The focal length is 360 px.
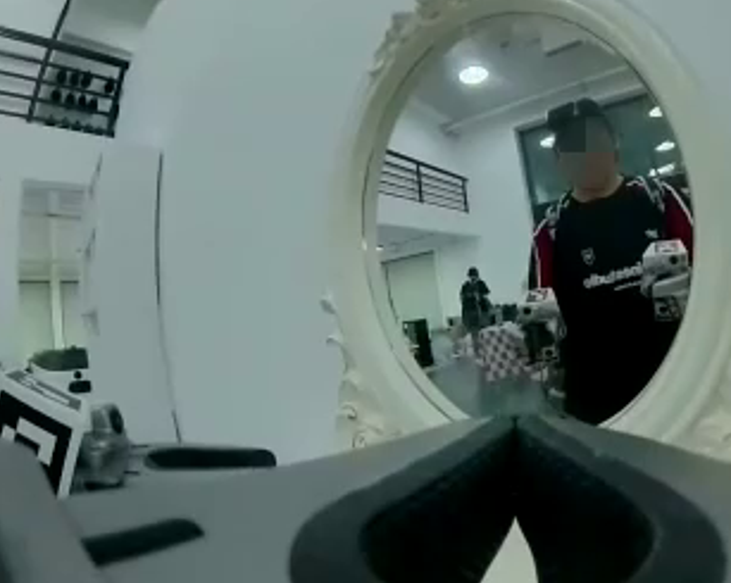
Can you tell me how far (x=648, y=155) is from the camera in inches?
10.58

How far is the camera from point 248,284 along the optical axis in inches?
32.76

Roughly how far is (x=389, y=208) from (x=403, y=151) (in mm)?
94

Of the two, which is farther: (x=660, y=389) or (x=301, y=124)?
(x=301, y=124)

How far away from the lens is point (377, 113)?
0.524m

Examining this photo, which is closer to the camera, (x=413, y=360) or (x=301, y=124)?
(x=413, y=360)

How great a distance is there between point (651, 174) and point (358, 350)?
458 millimetres

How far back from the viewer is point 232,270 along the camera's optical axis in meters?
0.894

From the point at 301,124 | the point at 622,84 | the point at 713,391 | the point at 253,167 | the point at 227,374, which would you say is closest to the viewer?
the point at 713,391

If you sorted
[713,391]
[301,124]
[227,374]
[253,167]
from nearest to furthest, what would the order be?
[713,391], [301,124], [253,167], [227,374]

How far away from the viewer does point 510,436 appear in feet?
0.320

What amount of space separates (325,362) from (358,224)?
0.236 metres

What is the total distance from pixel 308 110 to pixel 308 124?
0.097 feet

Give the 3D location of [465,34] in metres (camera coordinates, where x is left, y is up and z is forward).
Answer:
(-0.114, 0.363, 0.423)

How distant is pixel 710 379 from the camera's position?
0.215 m

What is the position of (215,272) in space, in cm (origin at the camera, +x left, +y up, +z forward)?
(38.6, 4.2, 97.7)

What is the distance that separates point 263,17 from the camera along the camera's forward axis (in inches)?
34.16

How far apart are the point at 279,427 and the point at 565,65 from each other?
2.699 ft

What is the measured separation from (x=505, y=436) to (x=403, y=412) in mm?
421

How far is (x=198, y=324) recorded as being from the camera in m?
1.088

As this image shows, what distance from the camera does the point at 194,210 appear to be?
1105 millimetres

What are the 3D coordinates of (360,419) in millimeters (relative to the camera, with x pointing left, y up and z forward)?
(14, -198, 576)
